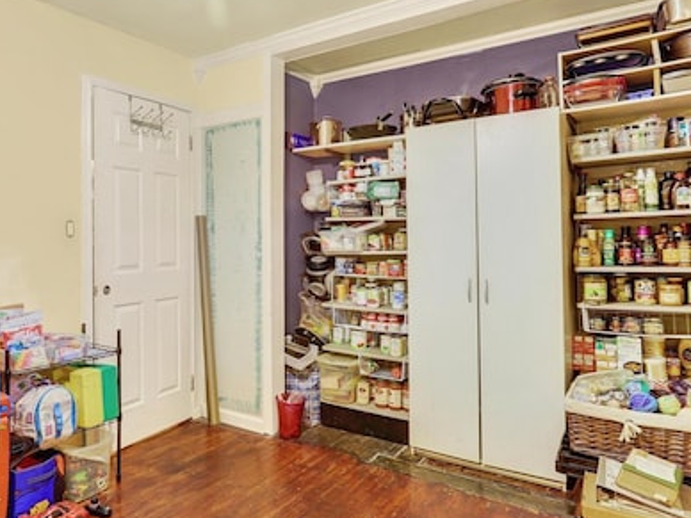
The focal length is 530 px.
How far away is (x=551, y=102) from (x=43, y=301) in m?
3.01

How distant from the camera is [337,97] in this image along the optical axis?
13.5 feet

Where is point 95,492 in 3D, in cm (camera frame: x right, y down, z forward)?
(-128, 119, 257)

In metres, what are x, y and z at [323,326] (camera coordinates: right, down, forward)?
(-0.18, 0.49, 3.88)

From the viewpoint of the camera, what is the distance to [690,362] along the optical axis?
2.93 metres

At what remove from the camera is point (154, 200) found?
335 centimetres

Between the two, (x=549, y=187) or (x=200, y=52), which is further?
(x=200, y=52)

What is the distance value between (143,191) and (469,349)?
2.21 m

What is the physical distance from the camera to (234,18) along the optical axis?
3.06m

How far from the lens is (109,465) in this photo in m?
2.69

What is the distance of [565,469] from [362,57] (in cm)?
281

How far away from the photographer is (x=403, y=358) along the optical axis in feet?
11.7

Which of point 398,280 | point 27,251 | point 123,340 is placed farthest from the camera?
point 398,280

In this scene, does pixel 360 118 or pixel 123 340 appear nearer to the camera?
pixel 123 340

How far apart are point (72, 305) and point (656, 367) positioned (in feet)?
9.96

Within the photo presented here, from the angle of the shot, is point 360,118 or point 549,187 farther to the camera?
point 360,118

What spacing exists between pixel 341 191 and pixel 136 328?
173 centimetres

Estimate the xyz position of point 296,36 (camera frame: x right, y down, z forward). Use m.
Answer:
(-0.33, -1.43, 3.33)

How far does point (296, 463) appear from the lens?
10.2 feet

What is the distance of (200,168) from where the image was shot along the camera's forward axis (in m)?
3.68

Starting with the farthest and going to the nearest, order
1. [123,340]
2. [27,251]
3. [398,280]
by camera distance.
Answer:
[398,280] → [123,340] → [27,251]

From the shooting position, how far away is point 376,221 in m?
3.73

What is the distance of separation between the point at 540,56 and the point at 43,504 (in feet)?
12.1
